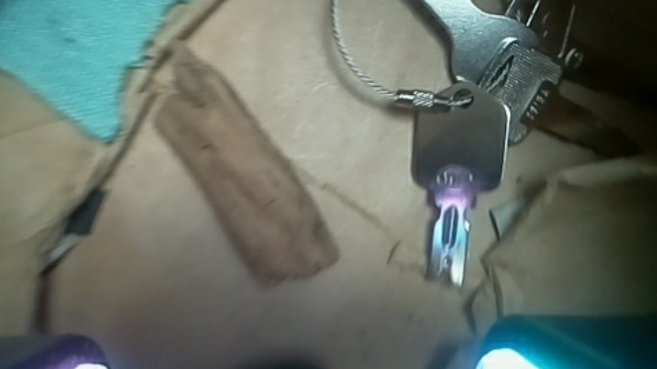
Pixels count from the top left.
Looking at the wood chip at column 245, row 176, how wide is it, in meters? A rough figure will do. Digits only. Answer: 0.02
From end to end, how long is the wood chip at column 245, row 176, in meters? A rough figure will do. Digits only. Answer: 0.06
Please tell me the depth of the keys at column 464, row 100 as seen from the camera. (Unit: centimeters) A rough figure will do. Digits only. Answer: 12
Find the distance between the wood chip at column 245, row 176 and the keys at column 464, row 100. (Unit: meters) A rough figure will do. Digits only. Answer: 0.06
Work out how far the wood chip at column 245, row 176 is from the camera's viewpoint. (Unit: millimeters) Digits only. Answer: 114
